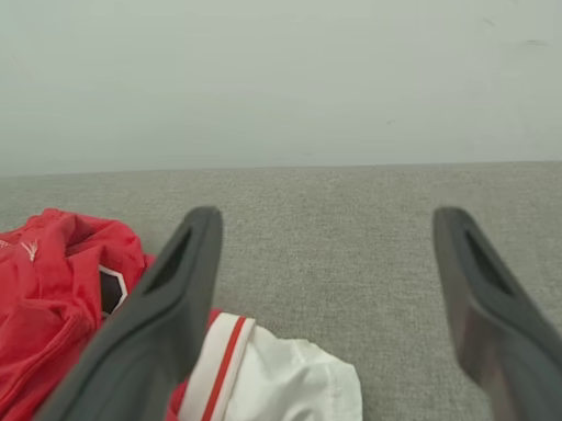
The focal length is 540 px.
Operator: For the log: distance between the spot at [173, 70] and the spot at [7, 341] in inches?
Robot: approximately 19.5 inches
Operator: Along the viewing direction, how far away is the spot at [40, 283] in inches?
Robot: approximately 12.3 inches
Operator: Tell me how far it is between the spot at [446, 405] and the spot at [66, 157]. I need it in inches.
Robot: approximately 25.7 inches
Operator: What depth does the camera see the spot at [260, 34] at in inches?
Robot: approximately 24.9 inches
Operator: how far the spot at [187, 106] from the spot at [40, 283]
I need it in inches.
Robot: approximately 16.6 inches
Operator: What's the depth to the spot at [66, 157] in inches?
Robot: approximately 30.3 inches
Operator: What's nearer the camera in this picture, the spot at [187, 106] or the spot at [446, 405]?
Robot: the spot at [446, 405]
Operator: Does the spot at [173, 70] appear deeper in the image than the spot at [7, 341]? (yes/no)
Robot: yes
